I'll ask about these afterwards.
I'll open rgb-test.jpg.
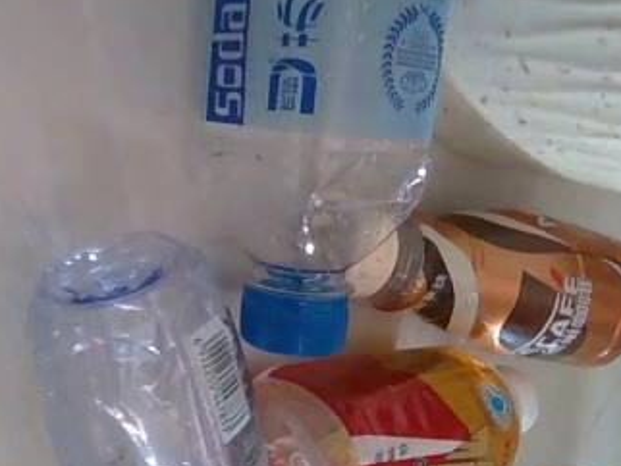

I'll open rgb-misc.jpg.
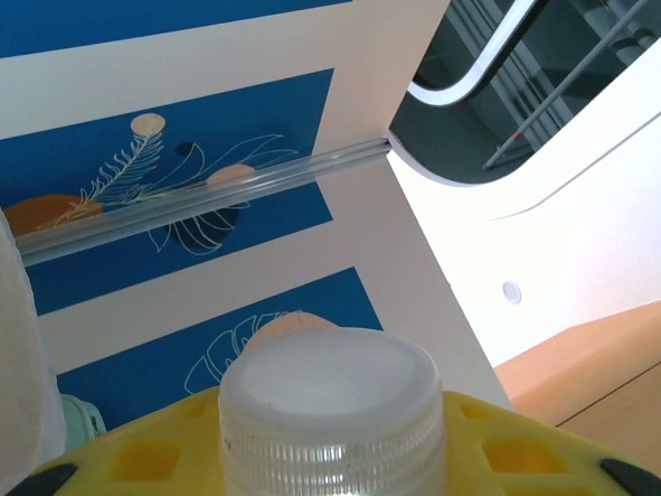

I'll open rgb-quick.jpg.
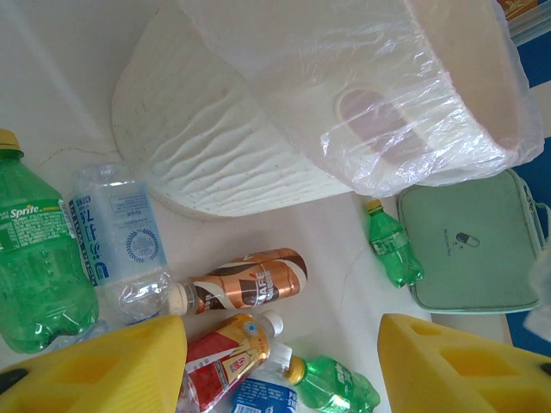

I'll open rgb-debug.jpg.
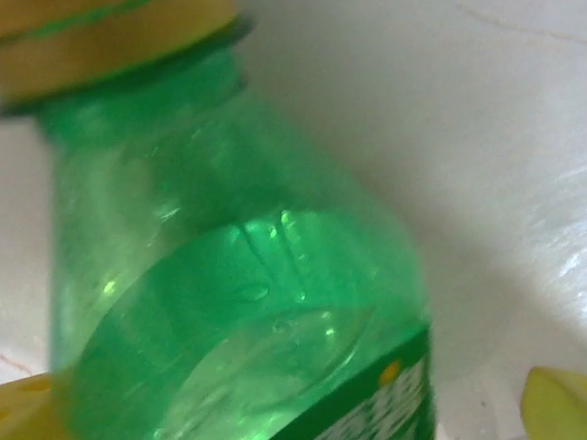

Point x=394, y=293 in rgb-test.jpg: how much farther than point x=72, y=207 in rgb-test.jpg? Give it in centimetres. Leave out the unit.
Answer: 6.0
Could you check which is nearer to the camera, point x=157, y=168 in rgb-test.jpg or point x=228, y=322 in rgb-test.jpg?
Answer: point x=228, y=322 in rgb-test.jpg
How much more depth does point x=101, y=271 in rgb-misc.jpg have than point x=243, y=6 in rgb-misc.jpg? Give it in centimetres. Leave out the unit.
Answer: 27.0
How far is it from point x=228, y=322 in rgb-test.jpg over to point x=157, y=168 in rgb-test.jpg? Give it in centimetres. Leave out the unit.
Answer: 5.9
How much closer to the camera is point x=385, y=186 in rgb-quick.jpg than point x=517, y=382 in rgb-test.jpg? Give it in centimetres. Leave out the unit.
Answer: 11.6
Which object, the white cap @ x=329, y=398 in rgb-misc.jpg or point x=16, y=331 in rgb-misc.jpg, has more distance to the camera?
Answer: point x=16, y=331 in rgb-misc.jpg
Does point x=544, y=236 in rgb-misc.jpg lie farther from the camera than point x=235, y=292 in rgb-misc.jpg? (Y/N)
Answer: Y
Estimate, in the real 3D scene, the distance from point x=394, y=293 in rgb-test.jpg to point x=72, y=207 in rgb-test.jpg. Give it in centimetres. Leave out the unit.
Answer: 11.4
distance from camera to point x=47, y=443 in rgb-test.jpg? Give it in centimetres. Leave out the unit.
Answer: 21.0
